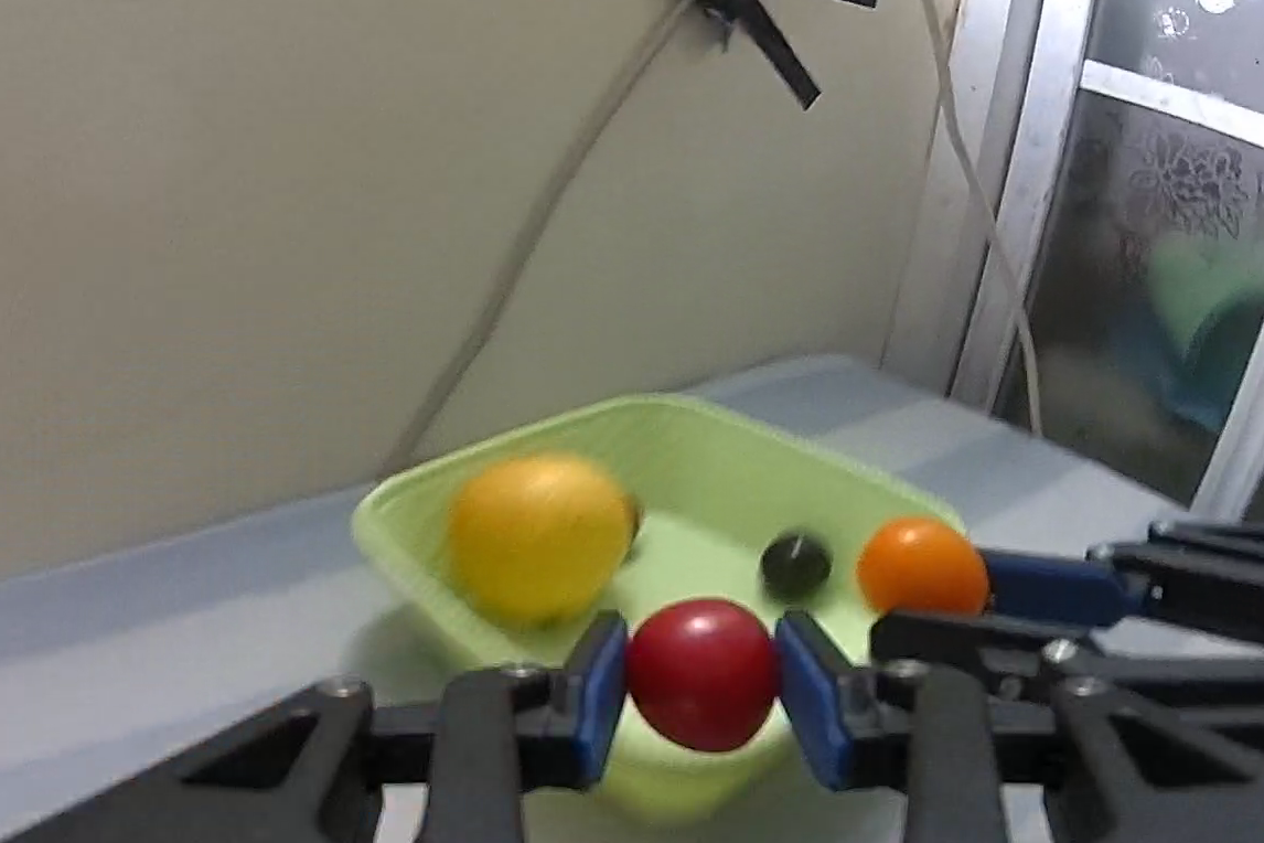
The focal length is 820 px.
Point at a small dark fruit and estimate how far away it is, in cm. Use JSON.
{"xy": [794, 566], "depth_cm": 31.8}
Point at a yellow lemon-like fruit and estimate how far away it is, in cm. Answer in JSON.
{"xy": [535, 550], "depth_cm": 27.0}
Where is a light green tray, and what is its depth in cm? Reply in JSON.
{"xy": [585, 428], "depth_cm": 35.6}
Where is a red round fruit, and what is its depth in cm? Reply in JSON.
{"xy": [700, 673], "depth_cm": 13.8}
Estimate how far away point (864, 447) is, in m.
0.47
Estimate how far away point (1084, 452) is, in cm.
64.6
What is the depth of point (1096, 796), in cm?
7.2
